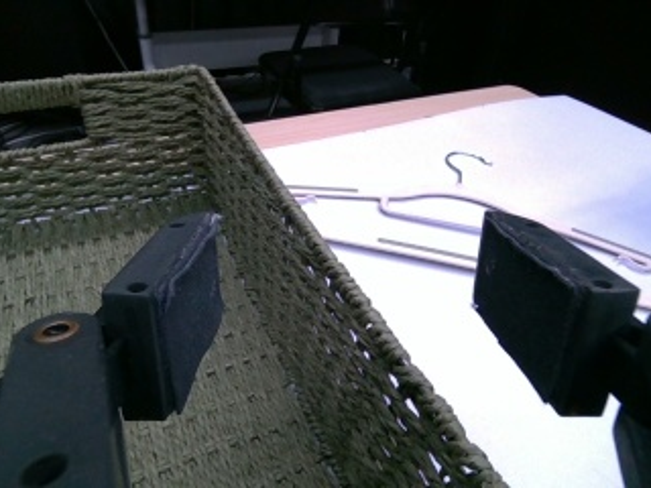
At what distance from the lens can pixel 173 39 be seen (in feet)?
5.51

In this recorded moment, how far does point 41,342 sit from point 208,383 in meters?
0.21

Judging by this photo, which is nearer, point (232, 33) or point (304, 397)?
point (304, 397)

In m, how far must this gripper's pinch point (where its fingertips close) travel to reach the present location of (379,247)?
0.28

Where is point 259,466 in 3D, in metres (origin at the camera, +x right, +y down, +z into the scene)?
(-0.035, 0.117, 0.231)

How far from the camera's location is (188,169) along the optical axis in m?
0.39

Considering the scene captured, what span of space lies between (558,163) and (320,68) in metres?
0.95

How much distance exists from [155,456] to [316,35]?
1948mm

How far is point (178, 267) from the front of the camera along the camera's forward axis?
81mm

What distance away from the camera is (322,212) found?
0.41 m

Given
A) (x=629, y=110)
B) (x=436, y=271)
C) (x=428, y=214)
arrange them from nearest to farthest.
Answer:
(x=436, y=271) < (x=428, y=214) < (x=629, y=110)

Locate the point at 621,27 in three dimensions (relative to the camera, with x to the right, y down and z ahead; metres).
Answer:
(0.797, -0.584, 1.187)

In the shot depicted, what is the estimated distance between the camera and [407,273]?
36.2 centimetres

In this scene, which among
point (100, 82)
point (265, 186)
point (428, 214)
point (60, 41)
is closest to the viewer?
point (265, 186)

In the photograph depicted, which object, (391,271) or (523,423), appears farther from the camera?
(391,271)

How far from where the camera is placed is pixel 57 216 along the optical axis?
360mm

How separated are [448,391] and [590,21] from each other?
140.3 cm

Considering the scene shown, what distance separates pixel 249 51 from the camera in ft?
5.92

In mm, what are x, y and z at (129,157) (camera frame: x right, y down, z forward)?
(-160, -70, 357)

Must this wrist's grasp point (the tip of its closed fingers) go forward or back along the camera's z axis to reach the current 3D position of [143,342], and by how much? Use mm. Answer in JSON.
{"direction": "back", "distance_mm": 35}

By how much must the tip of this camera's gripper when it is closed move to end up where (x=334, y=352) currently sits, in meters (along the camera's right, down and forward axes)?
(0.000, 0.054, 0.093)

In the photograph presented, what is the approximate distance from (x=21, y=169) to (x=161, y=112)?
4.38 inches

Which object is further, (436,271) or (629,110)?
(629,110)

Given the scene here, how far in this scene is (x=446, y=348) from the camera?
308mm

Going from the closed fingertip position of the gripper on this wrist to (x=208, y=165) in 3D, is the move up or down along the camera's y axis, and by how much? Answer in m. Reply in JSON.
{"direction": "up", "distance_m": 0.062}

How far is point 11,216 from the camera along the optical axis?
343mm
